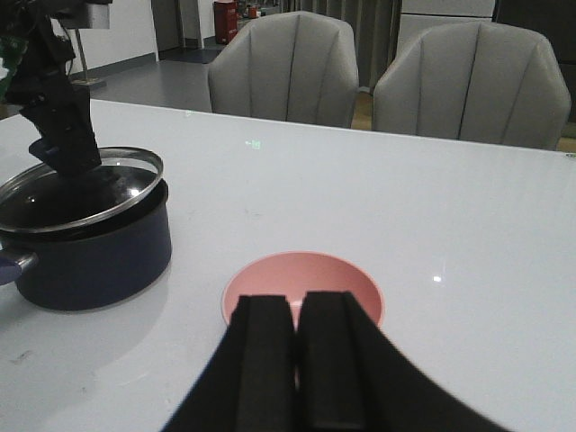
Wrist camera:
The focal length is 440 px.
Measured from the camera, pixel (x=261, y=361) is 82 mm away.
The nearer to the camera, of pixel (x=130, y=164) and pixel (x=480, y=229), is pixel (x=130, y=164).
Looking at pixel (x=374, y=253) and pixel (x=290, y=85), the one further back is pixel (x=290, y=85).
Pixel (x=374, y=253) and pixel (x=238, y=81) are 1001 mm apart.
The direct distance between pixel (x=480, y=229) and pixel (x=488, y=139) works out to 726 mm.
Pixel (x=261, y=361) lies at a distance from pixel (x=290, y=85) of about 1391 mm.
